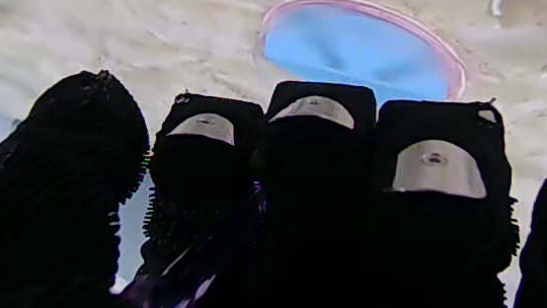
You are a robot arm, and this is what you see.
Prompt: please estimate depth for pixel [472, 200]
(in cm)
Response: Somewhere near 8.0 cm.

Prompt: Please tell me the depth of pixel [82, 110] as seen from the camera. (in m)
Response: It's 0.090 m away.

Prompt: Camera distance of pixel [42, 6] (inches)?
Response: 11.6 in.

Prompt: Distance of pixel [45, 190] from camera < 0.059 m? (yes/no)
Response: No.

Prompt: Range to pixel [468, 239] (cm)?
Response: About 8.1 cm from the camera.

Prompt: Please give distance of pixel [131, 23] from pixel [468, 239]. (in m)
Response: Around 0.235 m, point to point.

